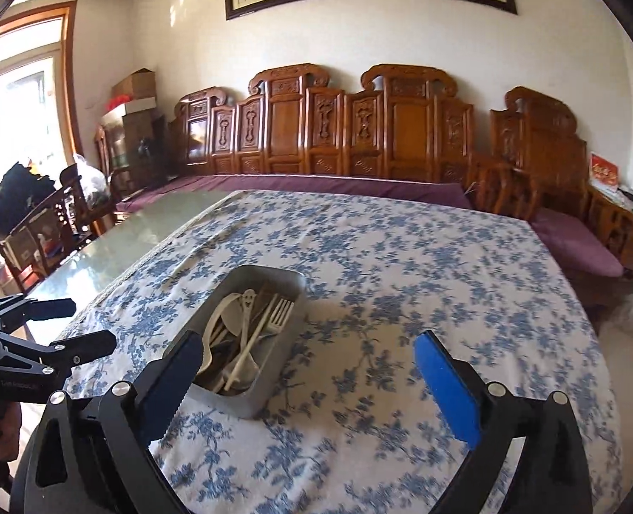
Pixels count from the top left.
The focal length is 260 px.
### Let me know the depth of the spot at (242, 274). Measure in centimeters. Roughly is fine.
39 centimeters.

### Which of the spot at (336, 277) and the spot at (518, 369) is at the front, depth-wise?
The spot at (518, 369).

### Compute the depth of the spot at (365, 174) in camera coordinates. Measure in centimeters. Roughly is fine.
134 centimeters.

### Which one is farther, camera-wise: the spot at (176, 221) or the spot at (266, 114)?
The spot at (266, 114).

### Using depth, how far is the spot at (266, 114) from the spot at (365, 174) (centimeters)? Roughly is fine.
71 centimeters.

